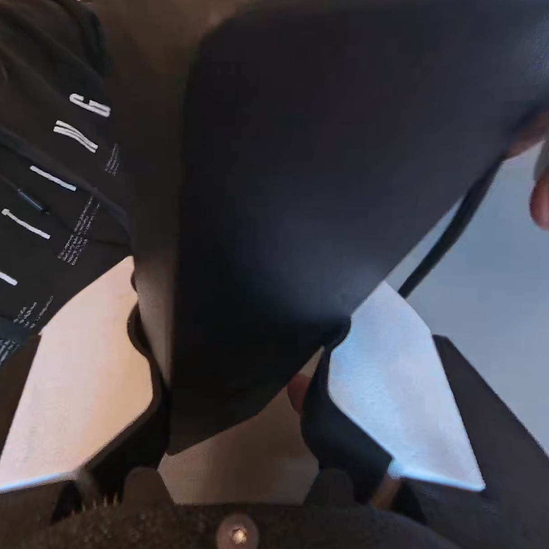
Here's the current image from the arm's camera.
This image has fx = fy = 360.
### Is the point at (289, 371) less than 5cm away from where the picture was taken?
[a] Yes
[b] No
b

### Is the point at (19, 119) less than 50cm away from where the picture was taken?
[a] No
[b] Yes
b

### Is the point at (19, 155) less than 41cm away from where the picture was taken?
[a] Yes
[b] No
a

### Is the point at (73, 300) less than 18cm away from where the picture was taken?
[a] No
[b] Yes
b

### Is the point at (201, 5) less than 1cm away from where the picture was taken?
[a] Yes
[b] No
b

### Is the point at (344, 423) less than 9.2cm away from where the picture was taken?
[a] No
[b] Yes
b

